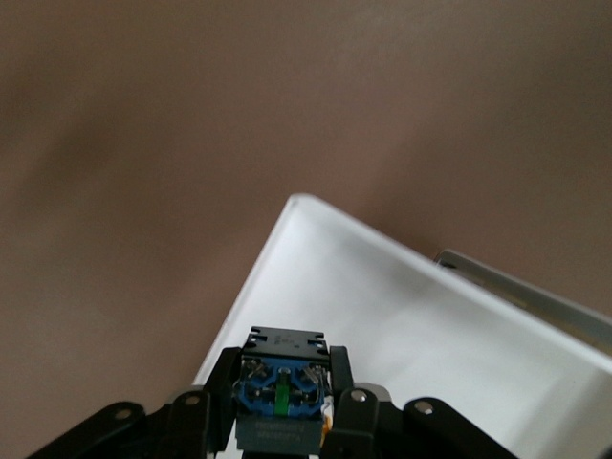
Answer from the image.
**Question:** Work out whether the spot at pixel (382, 15) or the spot at pixel (586, 328) is the more distant one.
**Answer:** The spot at pixel (382, 15).

**Question:** Estimate depth: the spot at pixel (333, 19). In cm, please.
**Answer:** 38.3 centimetres.

**Question:** Tell me how far into the scene the spot at pixel (162, 330) sits, measured from the camera. In cm, please.
**Answer:** 43.2 centimetres.

